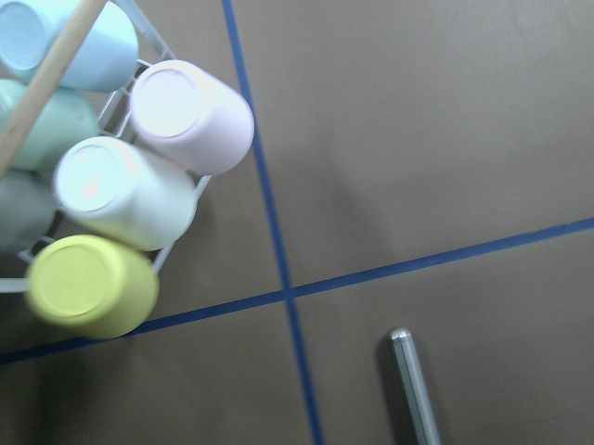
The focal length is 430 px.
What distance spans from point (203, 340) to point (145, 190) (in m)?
0.178

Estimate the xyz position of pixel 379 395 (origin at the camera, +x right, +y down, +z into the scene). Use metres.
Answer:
(0.074, 0.154, 0.390)

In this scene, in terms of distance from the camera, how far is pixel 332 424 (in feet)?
1.277

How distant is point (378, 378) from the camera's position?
1.287ft

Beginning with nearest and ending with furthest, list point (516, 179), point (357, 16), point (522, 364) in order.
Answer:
point (522, 364)
point (516, 179)
point (357, 16)

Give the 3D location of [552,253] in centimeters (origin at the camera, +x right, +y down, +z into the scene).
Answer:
(23.5, 2.6, 39.7)

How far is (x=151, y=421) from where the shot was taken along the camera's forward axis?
1.317 feet

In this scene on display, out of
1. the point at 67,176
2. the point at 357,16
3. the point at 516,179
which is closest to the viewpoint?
the point at 67,176

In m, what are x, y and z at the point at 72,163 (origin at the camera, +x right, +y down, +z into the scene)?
(-0.146, -0.040, 0.281)

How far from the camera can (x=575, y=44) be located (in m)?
0.424

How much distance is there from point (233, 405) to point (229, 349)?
5.0 cm

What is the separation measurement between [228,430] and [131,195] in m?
0.241

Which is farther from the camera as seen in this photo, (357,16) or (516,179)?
(357,16)

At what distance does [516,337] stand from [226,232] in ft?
0.935

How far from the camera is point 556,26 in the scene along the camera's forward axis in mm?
428

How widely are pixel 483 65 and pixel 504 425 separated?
1.110 ft

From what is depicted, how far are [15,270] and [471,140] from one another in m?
0.469

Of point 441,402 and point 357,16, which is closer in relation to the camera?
point 441,402

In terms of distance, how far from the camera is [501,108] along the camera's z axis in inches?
16.55

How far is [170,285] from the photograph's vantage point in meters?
0.419

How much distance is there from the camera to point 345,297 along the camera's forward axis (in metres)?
0.405

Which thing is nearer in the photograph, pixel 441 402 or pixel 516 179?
pixel 441 402

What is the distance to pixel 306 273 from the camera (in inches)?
16.20
